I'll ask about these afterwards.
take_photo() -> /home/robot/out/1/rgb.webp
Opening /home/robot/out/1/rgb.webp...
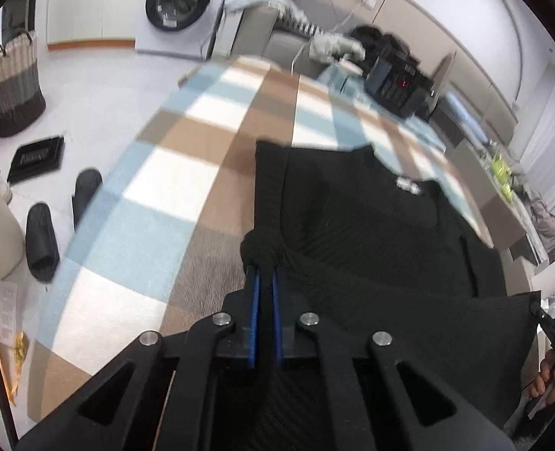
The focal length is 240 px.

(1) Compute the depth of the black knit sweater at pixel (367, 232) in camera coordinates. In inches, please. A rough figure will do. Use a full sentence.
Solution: The black knit sweater at pixel (367, 232) sits 9 inches from the camera.
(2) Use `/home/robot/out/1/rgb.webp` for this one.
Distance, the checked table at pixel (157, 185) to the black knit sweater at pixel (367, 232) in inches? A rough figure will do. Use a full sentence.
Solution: The checked table at pixel (157, 185) and the black knit sweater at pixel (367, 232) sit about 8 inches from each other.
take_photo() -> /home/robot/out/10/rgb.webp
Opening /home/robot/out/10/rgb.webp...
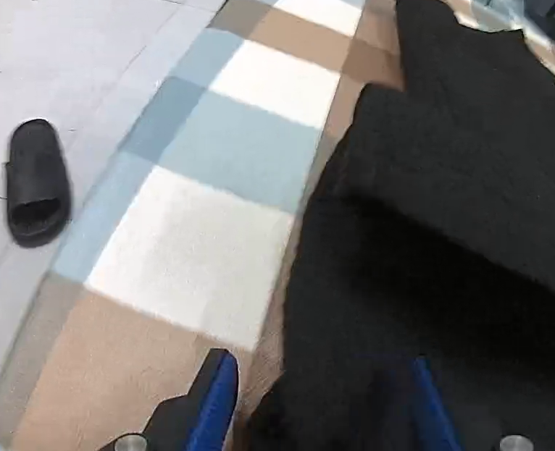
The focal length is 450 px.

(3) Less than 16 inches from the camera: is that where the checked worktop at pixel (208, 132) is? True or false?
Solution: true
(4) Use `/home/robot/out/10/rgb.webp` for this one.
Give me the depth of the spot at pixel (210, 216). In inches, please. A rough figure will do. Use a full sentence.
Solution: The distance from the camera to the spot at pixel (210, 216) is 8 inches.
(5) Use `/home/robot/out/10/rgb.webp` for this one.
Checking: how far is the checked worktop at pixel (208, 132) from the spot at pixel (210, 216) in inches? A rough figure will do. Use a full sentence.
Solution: A straight line from the checked worktop at pixel (208, 132) to the spot at pixel (210, 216) would be 2 inches long.
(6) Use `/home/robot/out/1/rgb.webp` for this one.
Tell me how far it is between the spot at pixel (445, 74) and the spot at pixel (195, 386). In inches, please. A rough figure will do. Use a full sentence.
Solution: From the spot at pixel (445, 74) to the spot at pixel (195, 386) it is 121 inches.
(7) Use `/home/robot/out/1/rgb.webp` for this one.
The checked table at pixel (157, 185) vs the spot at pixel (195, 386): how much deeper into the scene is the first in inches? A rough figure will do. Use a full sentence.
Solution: From the camera, the checked table at pixel (157, 185) is more distant than the spot at pixel (195, 386) by 5 inches.
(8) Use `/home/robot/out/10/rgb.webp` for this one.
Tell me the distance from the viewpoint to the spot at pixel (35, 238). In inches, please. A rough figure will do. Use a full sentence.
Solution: By my estimate, the spot at pixel (35, 238) is 27 inches from the camera.
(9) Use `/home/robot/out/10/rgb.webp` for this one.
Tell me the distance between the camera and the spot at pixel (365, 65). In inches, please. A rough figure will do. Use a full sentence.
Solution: The camera is separated from the spot at pixel (365, 65) by 12 inches.
